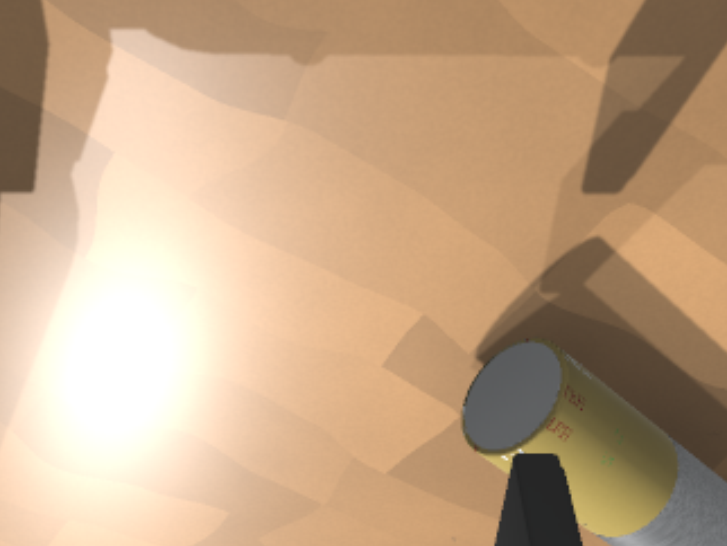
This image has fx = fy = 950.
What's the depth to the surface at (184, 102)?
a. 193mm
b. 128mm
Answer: b. 128mm
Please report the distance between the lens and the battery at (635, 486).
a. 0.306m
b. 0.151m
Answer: b. 0.151m
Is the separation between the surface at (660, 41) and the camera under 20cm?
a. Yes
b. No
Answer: a. Yes
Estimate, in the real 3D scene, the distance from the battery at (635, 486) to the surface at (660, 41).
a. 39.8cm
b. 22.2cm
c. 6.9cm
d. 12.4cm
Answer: c. 6.9cm
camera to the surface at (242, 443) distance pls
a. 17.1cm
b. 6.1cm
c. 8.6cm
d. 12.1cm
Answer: a. 17.1cm
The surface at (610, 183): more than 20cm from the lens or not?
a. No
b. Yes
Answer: a. No
